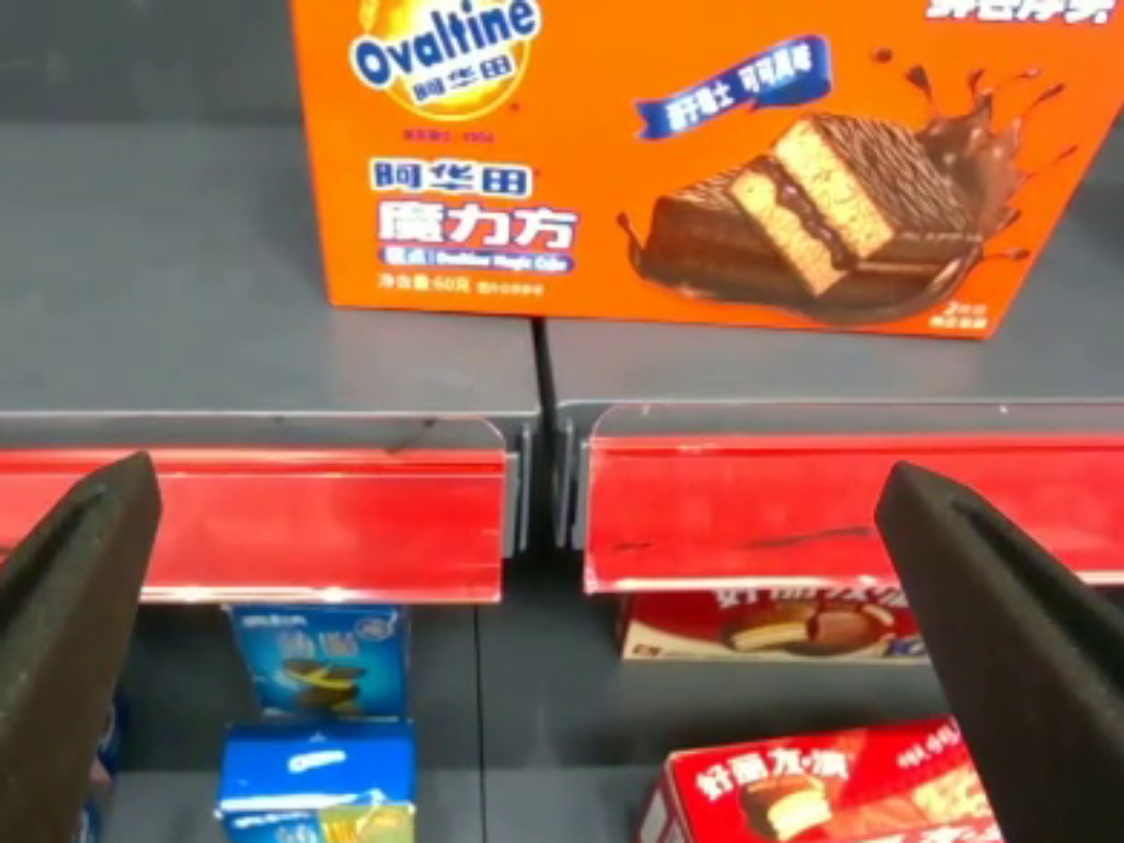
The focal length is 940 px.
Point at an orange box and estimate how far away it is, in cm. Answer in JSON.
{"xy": [697, 159], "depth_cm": 20.9}
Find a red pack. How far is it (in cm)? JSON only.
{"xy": [823, 818], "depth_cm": 46.3}
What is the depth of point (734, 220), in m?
0.22
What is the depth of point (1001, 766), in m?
0.10
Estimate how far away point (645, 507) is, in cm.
22.8
